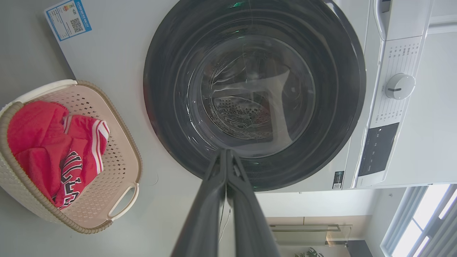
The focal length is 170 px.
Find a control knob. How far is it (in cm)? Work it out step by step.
Location: (400, 85)
Opposite edges: (395, 99), (403, 73)
Apparent size = sqrt((403 - 395)**2 + (99 - 73)**2) = 27 px
Physical size ~ 5.2 cm
Depth = focal length * physical size / apparent size = 170 * 5.2 / 27 = 32.7 cm
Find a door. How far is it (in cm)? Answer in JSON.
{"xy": [255, 92], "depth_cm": 42.5}
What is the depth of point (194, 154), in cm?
44.9
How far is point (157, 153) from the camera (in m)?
0.476
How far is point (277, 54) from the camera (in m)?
0.361
